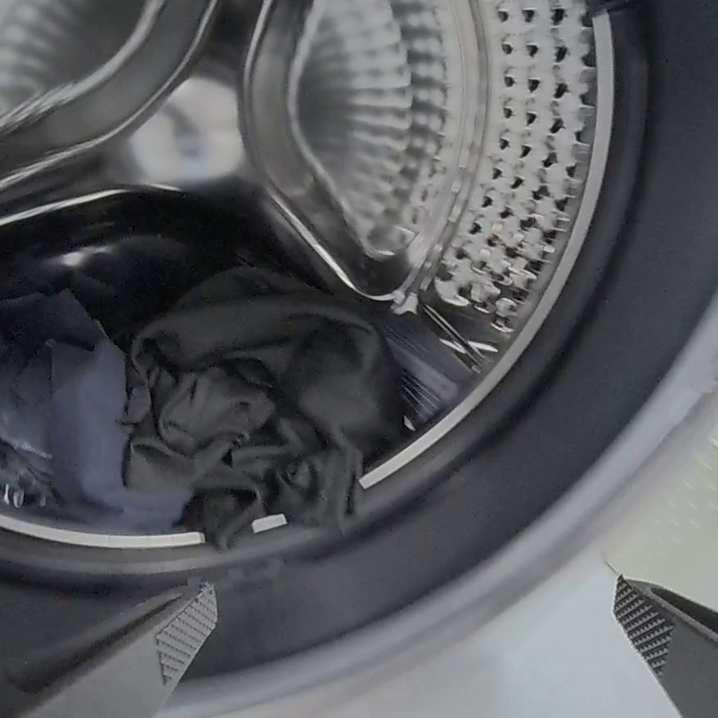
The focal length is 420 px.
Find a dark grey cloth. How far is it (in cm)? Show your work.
Pixel: (262, 387)
Edge pixels: (195, 498), (329, 296)
Size in pixels = sqrt((329 - 195)^2 + (498 - 296)^2) = 242 px
Physical size: about 13.2 cm
Depth = focal length * physical size / size in pixels = 420 * 13.2 / 242 = 22.9 cm
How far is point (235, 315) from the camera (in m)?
0.227
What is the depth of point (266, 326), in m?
0.233
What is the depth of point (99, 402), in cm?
20.4
